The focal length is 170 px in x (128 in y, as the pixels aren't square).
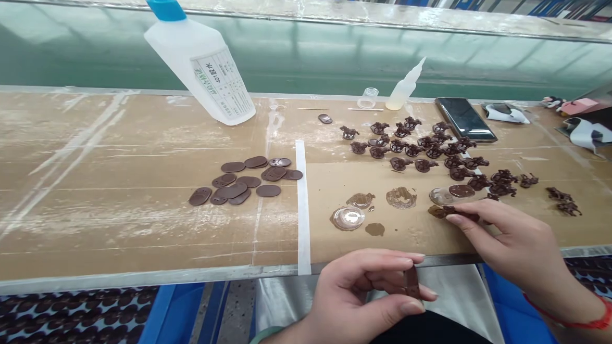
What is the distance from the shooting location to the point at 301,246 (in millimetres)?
205

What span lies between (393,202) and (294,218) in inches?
5.73

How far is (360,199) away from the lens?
0.232 meters

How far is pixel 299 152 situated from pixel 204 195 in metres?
0.162

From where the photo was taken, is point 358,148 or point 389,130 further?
point 389,130

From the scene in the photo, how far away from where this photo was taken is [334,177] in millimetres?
256

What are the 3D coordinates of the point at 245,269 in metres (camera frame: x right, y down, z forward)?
(-0.069, 0.151, 0.198)

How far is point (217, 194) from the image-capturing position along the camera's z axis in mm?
249

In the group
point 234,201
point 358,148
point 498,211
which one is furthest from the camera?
point 358,148

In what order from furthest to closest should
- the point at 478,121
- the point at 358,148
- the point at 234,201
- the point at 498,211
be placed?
the point at 478,121 → the point at 358,148 → the point at 234,201 → the point at 498,211

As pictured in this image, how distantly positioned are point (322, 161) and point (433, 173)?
0.189 m

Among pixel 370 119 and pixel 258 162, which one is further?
pixel 370 119

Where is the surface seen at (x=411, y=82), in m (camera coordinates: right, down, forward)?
(0.195, -0.220, 0.289)

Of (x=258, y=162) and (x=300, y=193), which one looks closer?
(x=300, y=193)

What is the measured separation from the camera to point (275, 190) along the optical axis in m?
0.251

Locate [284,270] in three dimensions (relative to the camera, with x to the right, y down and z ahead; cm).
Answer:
(-2.5, 15.4, 19.5)

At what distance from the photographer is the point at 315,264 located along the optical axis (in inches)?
7.61

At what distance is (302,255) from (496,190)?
0.326 meters

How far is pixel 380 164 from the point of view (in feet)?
0.880

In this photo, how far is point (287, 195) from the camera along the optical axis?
0.803ft

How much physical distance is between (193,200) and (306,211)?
0.158 m

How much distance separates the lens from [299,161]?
27.8 cm

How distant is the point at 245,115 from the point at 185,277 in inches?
12.50
